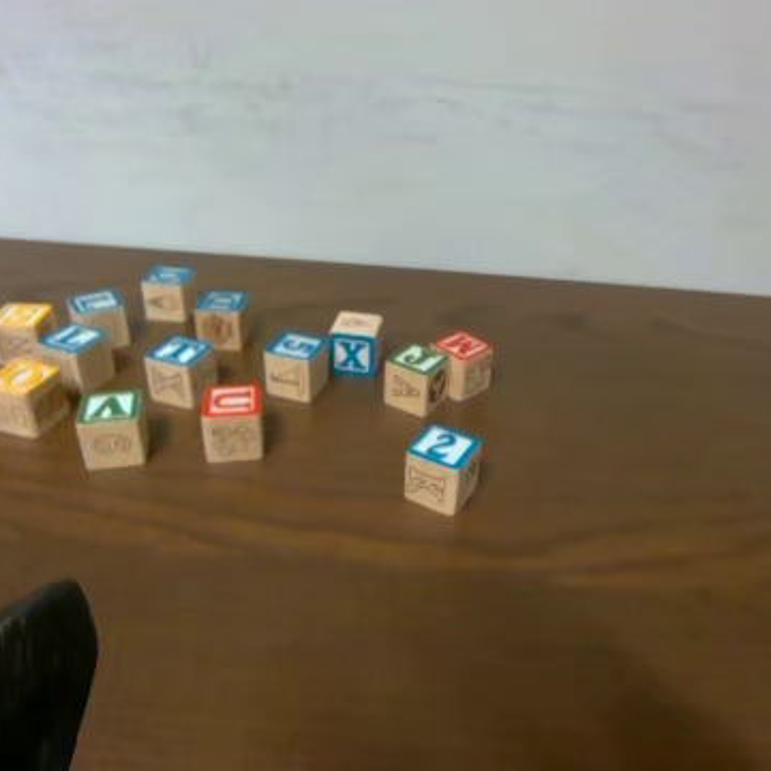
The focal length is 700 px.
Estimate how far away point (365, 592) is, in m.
0.31
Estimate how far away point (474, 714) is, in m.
0.26
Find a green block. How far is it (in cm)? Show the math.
Location: (116, 405)
Endpoints: (79, 408), (139, 405)
Apparent span = √((139 − 79)² + (408 − 405)²) = 60 px
Physical span ≈ 3.0 cm
Distance from the camera = focal length × physical span / apparent span = 700 × 3.0 / 60 = 35.0 cm
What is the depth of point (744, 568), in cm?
33.4
